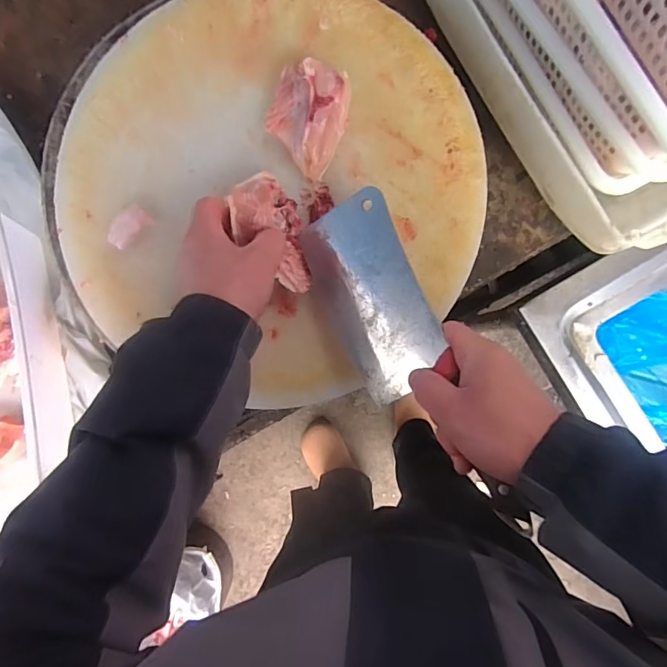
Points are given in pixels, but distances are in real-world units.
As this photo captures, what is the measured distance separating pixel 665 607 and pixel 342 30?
50.5 centimetres

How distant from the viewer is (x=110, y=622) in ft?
0.931

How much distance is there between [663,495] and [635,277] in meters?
0.461

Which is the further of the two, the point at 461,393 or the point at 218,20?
the point at 218,20

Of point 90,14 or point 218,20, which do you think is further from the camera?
point 90,14

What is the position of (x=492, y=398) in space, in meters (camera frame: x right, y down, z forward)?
(0.103, 0.041, 0.310)

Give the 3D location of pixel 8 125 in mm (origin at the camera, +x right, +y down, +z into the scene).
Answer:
(-383, -245, 556)

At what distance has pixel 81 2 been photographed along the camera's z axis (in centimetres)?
58.9

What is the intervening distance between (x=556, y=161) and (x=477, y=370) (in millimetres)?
250

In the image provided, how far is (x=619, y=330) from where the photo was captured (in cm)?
75.3

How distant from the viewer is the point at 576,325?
2.074 ft

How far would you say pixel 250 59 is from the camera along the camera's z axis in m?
0.467

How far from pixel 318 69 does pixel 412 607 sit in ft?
1.395

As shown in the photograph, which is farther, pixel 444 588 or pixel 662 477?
pixel 444 588

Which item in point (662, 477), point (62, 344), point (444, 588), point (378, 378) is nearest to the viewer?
point (662, 477)

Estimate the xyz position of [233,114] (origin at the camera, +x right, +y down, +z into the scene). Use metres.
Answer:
(-0.100, -0.219, 0.470)

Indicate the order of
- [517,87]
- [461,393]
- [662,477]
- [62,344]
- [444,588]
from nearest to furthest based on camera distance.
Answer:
[662,477] < [444,588] < [461,393] < [517,87] < [62,344]

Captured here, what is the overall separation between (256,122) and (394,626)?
0.436 m

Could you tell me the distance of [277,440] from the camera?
4.627ft

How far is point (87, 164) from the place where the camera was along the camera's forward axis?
1.530ft

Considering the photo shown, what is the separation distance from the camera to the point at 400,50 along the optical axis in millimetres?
446

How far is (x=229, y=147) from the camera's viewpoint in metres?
0.473

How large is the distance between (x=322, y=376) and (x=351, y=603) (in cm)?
20.5
